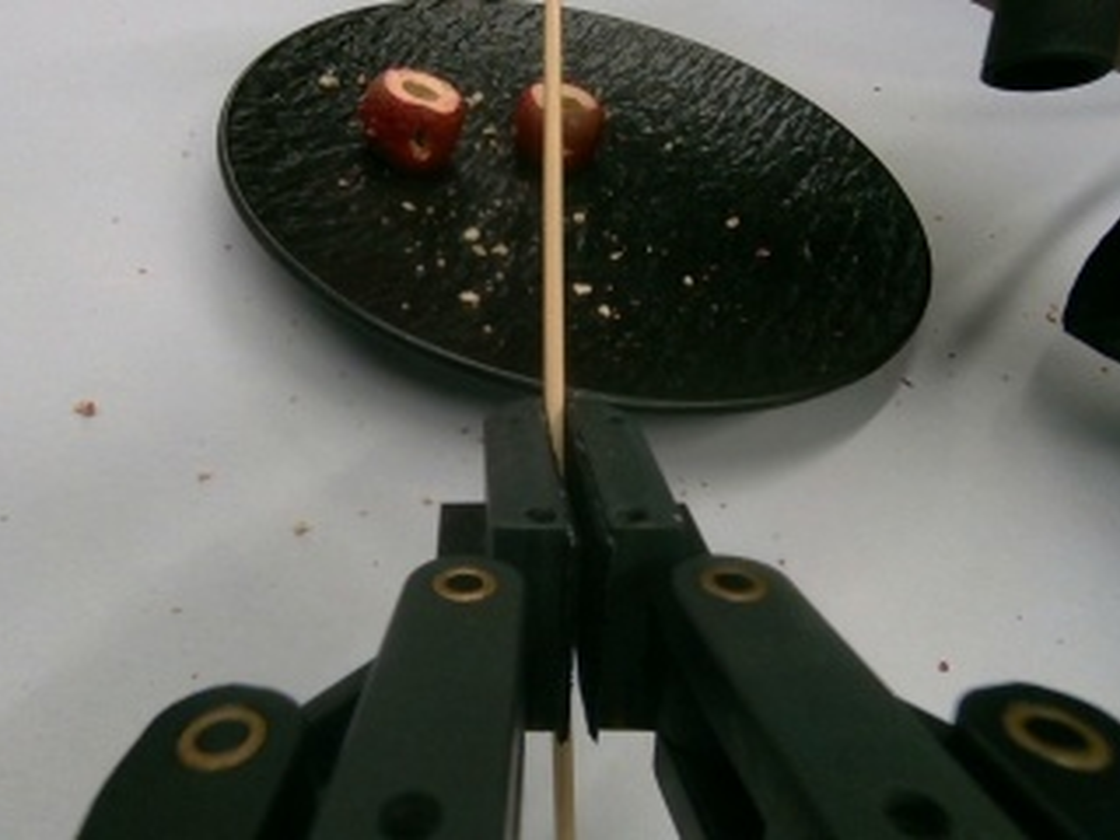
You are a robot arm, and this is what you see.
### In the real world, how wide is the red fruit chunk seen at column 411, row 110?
2.9 centimeters.

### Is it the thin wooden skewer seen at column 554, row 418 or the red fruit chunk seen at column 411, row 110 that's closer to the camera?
The thin wooden skewer.

